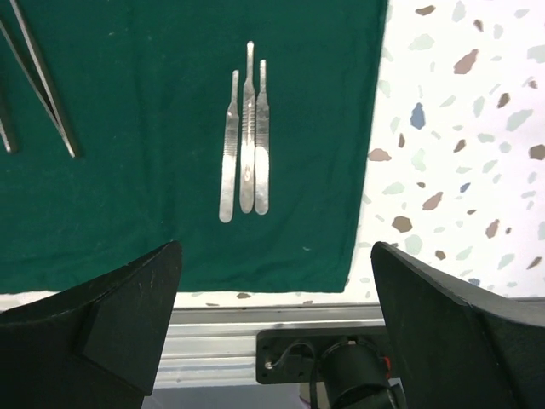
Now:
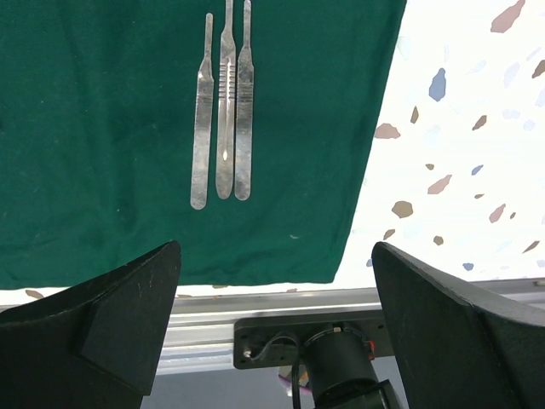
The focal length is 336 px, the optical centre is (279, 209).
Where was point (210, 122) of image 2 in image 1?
[236, 150]
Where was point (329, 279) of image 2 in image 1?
[340, 289]
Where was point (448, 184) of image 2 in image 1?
[440, 200]
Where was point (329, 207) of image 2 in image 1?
[336, 221]
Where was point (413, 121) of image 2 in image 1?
[400, 146]
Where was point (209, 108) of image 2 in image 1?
[235, 139]
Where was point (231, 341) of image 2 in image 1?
[253, 354]
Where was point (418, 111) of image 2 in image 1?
[404, 137]
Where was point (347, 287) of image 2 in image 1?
[358, 301]
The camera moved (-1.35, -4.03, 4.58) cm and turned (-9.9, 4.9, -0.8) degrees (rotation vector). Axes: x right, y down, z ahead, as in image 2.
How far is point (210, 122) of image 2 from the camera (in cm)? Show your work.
In image 1: (236, 150)
Lens distortion: small
Corrected for the turn = (236, 150) rotated by (9.9, -4.9, 0.8) degrees = (205, 85)
Disparity in y = 85 - 122 = -37 px
Pixels from centre = 85 - 209 = -124 px
Depth = (focal length * move down - pixels from centre * move ahead) / disparity = (336 * (-4.03) - (-124) * 4.58) / (-37) = (-1354.08 - (-567.92)) / (-37) = -786.16 / (-37) = 21.2 cm
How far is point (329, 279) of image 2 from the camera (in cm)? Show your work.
In image 1: (340, 289)
Lens distortion: small
Corrected for the turn = (340, 289) rotated by (9.9, -4.9, 0.8) degrees = (309, 230)
Disparity in y = 230 - 279 = -49 px
Pixels from centre = 230 - 209 = 21 px
Depth = (focal length * move down - pixels from centre * move ahead) / disparity = (336 * (-4.03) - 21 * 4.58) / (-49) = (-1354.08 - 96.18) / (-49) = -1450.26 / (-49) = 29.6 cm
